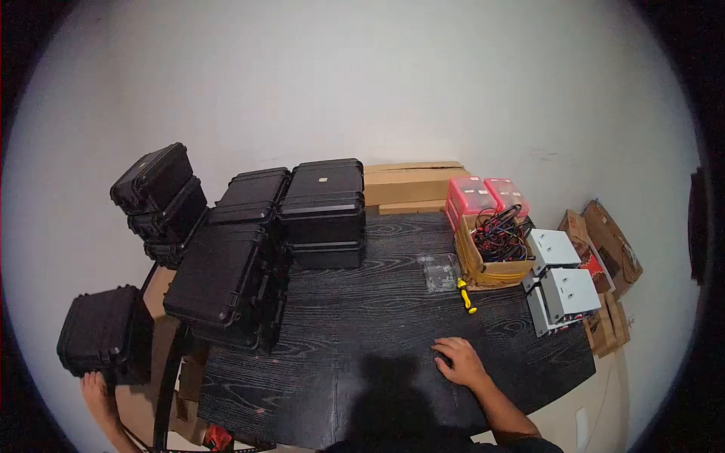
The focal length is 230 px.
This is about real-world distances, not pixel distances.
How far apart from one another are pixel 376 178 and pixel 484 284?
678 millimetres

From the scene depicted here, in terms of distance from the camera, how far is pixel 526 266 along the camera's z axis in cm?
53.4

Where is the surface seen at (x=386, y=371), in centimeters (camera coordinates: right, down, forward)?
(8.2, 35.7, 48.3)

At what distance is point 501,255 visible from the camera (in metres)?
0.57

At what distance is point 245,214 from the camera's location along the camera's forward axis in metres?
0.58

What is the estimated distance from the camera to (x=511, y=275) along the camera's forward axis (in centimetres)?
55.4

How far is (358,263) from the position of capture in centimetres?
69.7

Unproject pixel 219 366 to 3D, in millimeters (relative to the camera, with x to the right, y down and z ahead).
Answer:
(-361, 380, 463)

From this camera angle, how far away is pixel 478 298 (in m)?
0.59

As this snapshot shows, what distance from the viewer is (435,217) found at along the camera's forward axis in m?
0.87

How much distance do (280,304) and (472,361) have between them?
1.728ft

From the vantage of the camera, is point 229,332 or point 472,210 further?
point 472,210

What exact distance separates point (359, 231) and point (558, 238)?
2.097 feet

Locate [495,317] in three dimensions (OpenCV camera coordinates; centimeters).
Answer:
(41.0, 26.3, 54.0)

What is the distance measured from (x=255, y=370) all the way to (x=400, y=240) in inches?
24.00

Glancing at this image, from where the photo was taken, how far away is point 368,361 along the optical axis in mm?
509

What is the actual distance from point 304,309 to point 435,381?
1.335 ft

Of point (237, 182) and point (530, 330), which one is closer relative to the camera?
point (530, 330)

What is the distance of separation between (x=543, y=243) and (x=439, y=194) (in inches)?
23.62

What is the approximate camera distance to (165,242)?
0.53 metres
